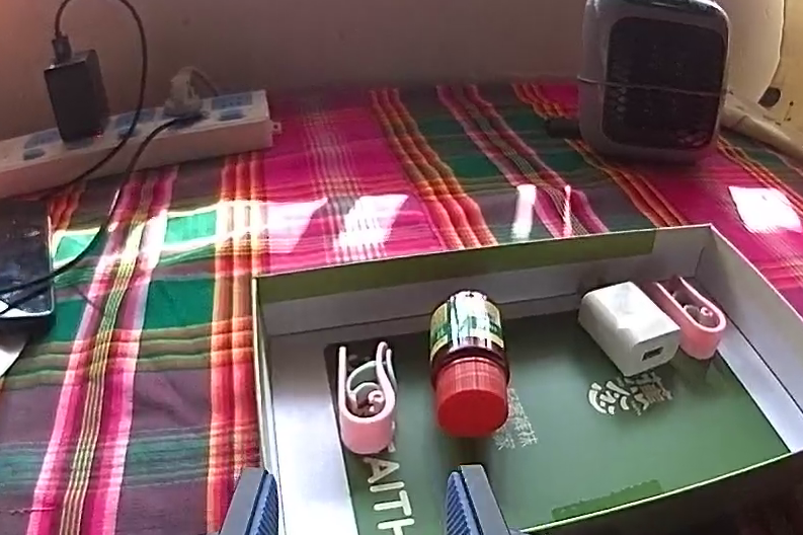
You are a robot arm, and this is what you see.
Query: If the image were flipped only top to bottom, which side of the red cap located at (473, 405) would the pink-and-mint clip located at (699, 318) be on, left or right?
A. right
B. left
Result: A.
Query: Suppose the picture is spun 180°: on which side of the pink-and-mint clip does the red cap located at (473, 405) land, right or left?
A. right
B. left
Result: A.
Query: With a dark bar growing down from the image's top, would the pink-and-mint clip stay uncovered longer than the red cap located at (473, 405)?
A. yes
B. no
Result: B.
